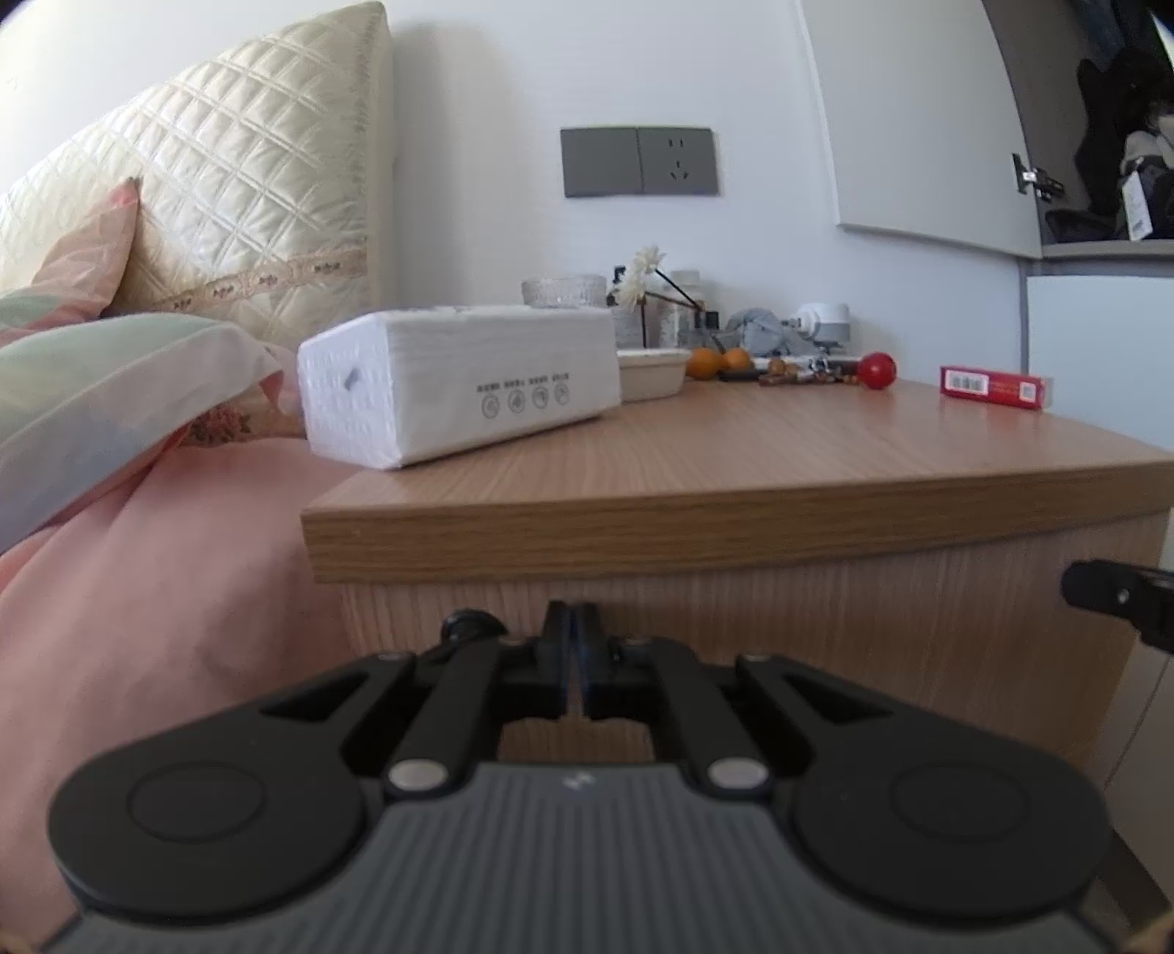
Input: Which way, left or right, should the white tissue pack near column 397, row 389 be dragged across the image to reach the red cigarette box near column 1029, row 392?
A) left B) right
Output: B)
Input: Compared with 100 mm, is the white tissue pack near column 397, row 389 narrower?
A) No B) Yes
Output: B)
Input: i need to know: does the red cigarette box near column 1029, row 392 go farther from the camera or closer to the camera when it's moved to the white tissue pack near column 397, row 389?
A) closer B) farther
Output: A)
